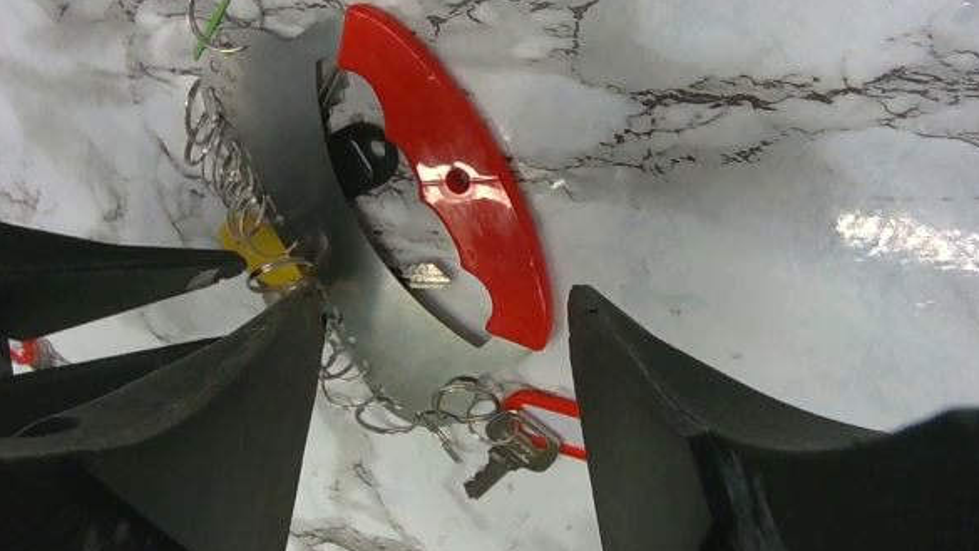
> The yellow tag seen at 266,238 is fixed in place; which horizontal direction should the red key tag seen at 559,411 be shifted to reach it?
left
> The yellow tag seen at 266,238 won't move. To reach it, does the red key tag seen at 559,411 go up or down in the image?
up
